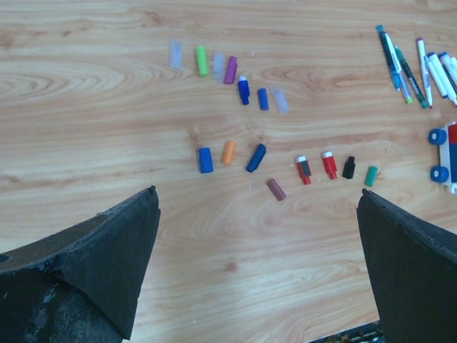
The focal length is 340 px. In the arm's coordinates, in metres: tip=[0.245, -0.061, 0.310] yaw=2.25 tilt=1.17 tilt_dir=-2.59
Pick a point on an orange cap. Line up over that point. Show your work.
Orange cap: at (226, 160)
Spot straight below the gripper: (189, 227)
Offset right in the image ≈ 0.043 m
Offset up in the image ≈ 0.089 m
Image right, in the arm's axes = (cos(yaw), sin(yaw)) = (cos(2.25), sin(2.25)) = (-0.628, 0.778)
Image up, in the arm's axes = (-sin(yaw), cos(yaw)) = (-0.778, -0.628)
Move = offset right * image right + offset up * image up = 0.043 * (-0.628, 0.778) + 0.089 * (-0.778, -0.628) = (-0.096, -0.022) m
Goal = tip + move = (0.245, -0.061) + (-0.096, -0.022) = (0.149, -0.083) m
Distance to move = sqrt((-0.096)^2 + (-0.022)^2) = 0.098 m
Lined up already (within 0.02 m)? 0.098 >= 0.02, so no
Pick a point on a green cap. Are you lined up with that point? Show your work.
Green cap: at (371, 177)
Spot straight below the gripper: (189, 227)
Offset right in the image ≈ 0.267 m
Offset up in the image ≈ 0.083 m
Image right, in the arm's axes = (cos(yaw), sin(yaw)) = (cos(2.25), sin(2.25)) = (-0.628, 0.778)
Image up, in the arm's axes = (-sin(yaw), cos(yaw)) = (-0.778, -0.628)
Move = offset right * image right + offset up * image up = 0.267 * (-0.628, 0.778) + 0.083 * (-0.778, -0.628) = (-0.232, 0.156) m
Goal = tip + move = (0.245, -0.061) + (-0.232, 0.156) = (0.013, 0.095) m
Distance to move = sqrt((-0.232)^2 + 0.156^2) = 0.280 m
Lined up (within 0.02 m)? 0.280 >= 0.02, so no
